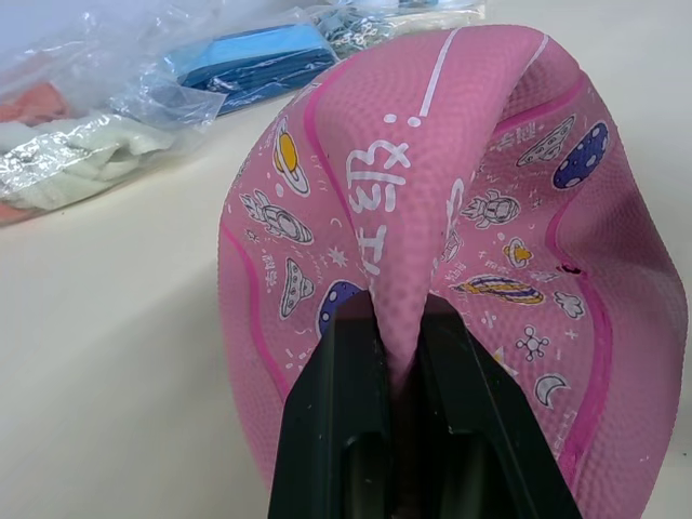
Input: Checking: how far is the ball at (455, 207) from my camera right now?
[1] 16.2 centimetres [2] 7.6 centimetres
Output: [2] 7.6 centimetres
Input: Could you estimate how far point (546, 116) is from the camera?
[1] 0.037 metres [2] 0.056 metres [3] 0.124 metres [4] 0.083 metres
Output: [3] 0.124 metres
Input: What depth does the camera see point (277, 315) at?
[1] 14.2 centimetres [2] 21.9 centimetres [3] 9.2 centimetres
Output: [1] 14.2 centimetres
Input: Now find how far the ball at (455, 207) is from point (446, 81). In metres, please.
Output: 0.028 metres
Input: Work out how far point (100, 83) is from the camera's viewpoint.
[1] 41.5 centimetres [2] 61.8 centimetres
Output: [1] 41.5 centimetres
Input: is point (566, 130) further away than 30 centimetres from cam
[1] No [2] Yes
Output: [1] No
